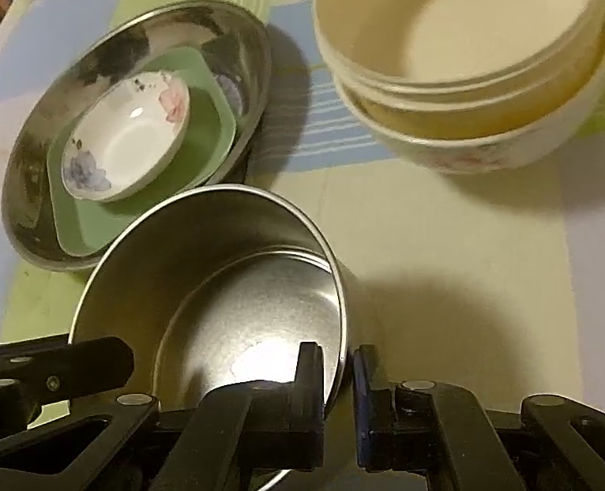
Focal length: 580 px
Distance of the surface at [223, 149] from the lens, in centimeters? About 35.2 cm from the camera.
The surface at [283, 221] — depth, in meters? Looks like 0.190 m.
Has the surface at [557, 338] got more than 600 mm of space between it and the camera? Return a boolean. False
